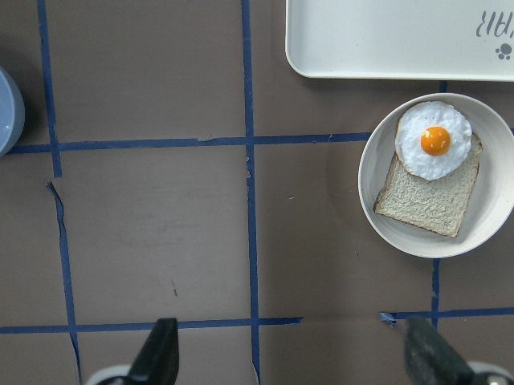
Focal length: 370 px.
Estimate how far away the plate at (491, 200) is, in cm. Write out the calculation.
Physical size ~ 19.7 cm
Edges: (436, 94), (436, 257)
Apparent size = 257 - 94 = 163 px
Depth = focal length * physical size / apparent size = 370 * 19.7 / 163 = 44.7 cm
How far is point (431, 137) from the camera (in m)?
0.433
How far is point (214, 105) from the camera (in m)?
0.458
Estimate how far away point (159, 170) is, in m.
0.467
